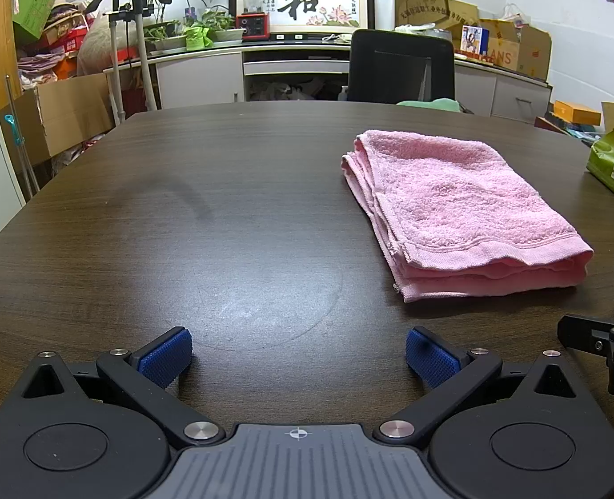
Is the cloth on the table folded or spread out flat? The cloth is folded.
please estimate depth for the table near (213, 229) Estimated at 23.3 cm.
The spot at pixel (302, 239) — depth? Around 22.5 cm.
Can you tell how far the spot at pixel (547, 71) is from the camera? Approximately 133.2 cm.
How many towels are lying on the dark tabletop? There is one towel on the tabletop.
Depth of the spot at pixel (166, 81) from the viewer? Close to 130.7 cm.
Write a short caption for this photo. Pink towel on a dark wooden table
